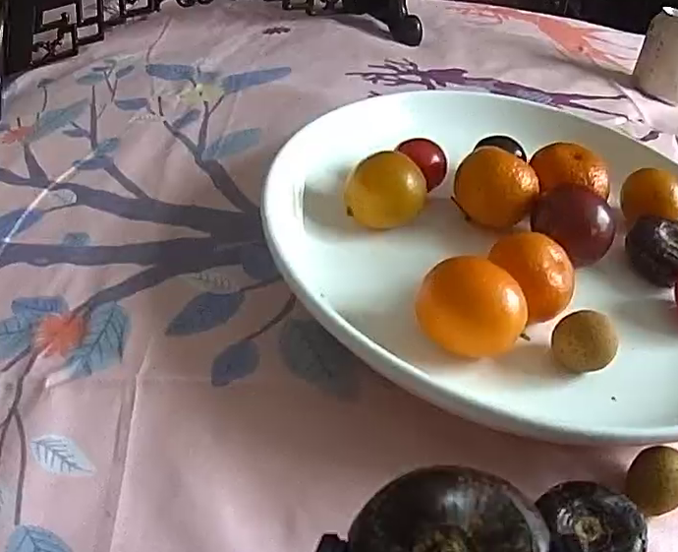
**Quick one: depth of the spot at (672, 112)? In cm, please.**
Its depth is about 48.8 cm.

